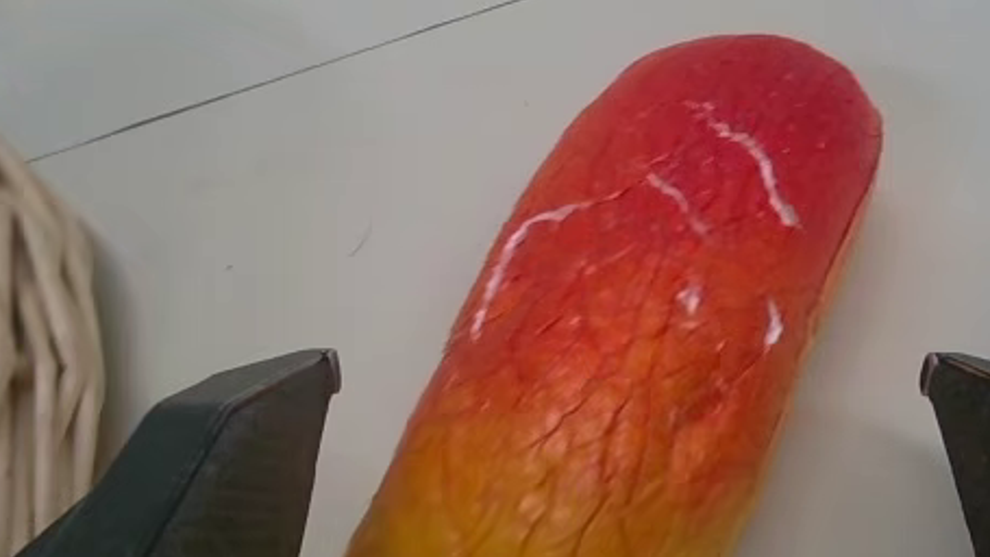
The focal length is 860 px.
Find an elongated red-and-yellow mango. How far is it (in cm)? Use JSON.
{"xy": [592, 421], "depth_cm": 9.5}
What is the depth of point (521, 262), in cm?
11.3
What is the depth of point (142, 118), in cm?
24.9
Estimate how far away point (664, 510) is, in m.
0.094
